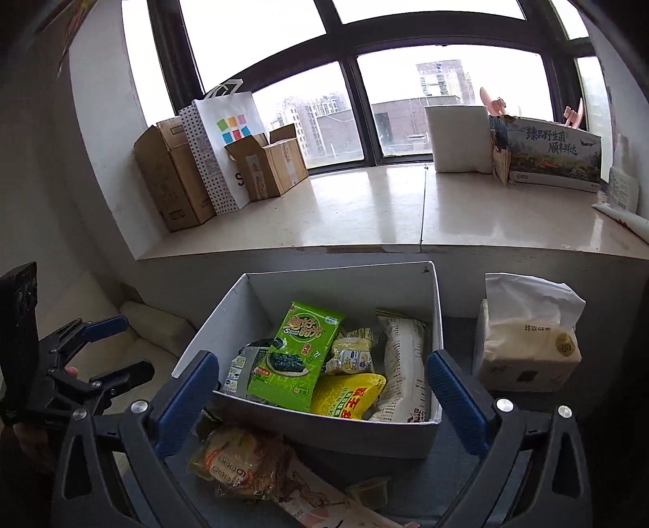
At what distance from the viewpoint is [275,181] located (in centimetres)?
69.7

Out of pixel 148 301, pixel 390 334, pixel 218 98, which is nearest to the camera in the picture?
pixel 390 334

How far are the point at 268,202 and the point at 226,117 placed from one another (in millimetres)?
350

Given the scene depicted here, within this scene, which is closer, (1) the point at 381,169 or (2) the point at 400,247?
(2) the point at 400,247

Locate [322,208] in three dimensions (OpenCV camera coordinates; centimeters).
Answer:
(0.5, -15.8, 52.6)

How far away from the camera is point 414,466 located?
202 millimetres

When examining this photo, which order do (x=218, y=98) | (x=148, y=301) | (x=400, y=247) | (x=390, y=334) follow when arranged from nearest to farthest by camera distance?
(x=390, y=334)
(x=400, y=247)
(x=218, y=98)
(x=148, y=301)

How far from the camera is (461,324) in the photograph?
1.108 ft

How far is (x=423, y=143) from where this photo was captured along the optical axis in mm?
689

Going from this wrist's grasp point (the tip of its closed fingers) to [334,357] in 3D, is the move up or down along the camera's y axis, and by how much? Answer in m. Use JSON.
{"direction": "down", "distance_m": 0.055}

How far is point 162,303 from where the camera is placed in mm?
838

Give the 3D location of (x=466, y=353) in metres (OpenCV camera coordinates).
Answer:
(0.206, 0.101, 0.296)

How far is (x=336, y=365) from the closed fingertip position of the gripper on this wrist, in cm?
17.1

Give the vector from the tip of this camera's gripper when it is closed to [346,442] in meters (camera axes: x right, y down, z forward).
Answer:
(0.024, 0.118, 0.075)

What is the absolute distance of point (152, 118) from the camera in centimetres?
69.6

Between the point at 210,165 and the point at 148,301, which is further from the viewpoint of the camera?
the point at 148,301

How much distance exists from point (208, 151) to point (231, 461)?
2.547ft

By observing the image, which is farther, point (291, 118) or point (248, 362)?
point (291, 118)

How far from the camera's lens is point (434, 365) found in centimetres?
9.9

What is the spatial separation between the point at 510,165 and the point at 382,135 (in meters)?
0.459

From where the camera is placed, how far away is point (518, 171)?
1.279 feet

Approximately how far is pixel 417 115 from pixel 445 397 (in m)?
0.845

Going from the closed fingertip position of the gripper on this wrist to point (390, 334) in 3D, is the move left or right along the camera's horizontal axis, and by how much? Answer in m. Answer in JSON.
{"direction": "right", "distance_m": 0.087}

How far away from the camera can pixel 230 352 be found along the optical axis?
35.0 cm

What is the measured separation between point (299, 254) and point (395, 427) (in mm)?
306

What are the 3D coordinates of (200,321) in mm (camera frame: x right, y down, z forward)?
(-395, 132, 755)

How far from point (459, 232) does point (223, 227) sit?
0.564 metres
